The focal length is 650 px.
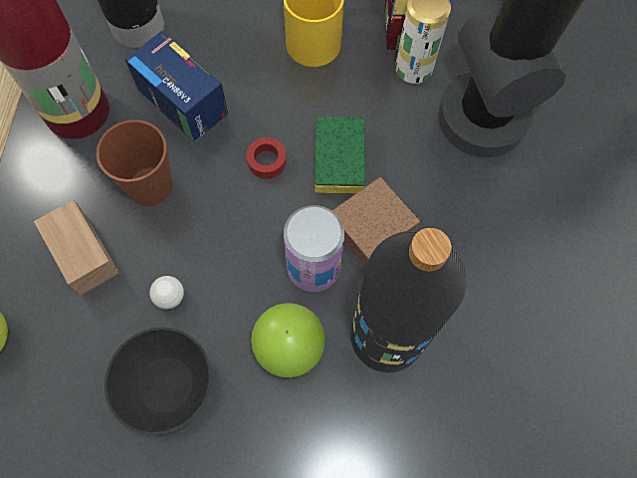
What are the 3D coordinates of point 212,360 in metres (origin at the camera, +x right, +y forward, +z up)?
(-0.126, 0.775, -0.145)

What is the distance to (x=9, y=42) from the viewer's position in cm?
68.9

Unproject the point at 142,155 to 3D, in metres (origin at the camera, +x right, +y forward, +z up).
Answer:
(-0.225, 0.837, 0.106)

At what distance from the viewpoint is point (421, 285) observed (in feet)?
1.71

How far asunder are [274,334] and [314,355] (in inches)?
1.98

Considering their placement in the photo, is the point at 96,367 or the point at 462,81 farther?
the point at 462,81

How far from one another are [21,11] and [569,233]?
26.97 inches

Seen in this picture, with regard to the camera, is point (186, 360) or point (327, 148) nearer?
point (186, 360)

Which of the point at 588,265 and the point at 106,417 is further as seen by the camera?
the point at 588,265

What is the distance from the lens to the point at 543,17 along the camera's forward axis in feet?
2.15

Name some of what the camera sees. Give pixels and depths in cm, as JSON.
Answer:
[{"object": "cup", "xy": [135, 159], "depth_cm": 83.8}, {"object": "block", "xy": [76, 247], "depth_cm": 77.5}, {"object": "can", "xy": [421, 39], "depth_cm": 82.2}]

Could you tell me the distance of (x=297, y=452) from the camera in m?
0.74

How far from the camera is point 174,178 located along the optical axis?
2.820 ft

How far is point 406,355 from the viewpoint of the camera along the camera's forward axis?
67.2 cm

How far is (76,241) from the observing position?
778 mm

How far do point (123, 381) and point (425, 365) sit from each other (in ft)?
1.15

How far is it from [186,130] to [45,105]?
0.17 meters

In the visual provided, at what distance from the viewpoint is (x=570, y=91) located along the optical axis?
3.000 ft
